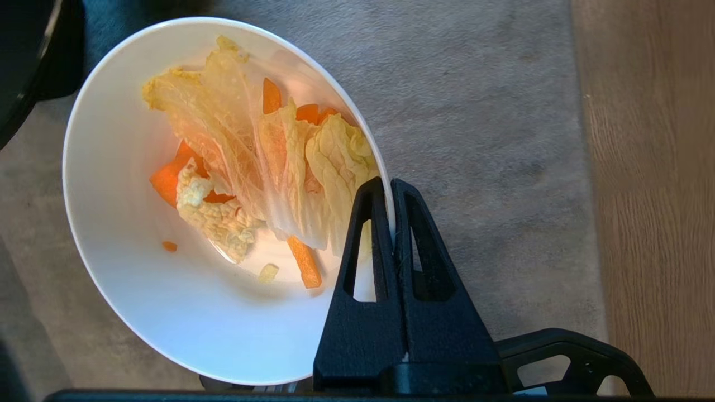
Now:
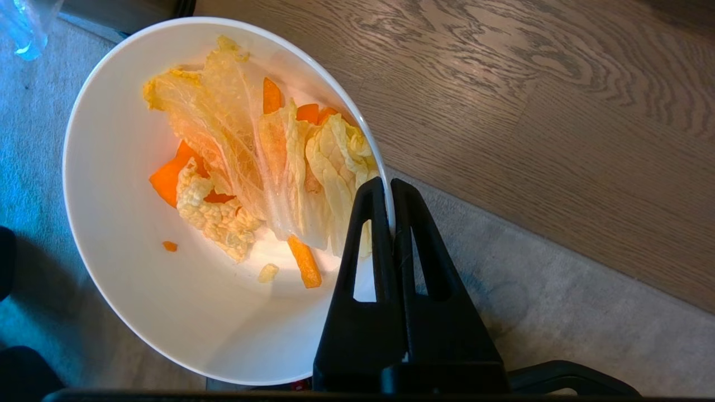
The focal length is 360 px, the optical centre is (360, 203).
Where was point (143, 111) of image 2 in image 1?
moved
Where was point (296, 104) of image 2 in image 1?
moved
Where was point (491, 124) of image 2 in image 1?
[599, 114]
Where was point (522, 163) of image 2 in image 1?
[616, 163]
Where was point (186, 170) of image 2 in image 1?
moved
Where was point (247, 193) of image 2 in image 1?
moved
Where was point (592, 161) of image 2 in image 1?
[689, 178]
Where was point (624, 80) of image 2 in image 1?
out of view
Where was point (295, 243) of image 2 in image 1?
moved
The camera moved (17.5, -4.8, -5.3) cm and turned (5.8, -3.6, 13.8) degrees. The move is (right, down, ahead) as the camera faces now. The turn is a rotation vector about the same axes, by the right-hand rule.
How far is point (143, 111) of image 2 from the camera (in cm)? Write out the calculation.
Match in image 1: it moved, so can't triangulate
Depth by eye ≈ 13.2 cm
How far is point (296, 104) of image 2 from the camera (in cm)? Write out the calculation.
Match in image 1: it moved, so can't triangulate
Depth by eye ≈ 13.4 cm
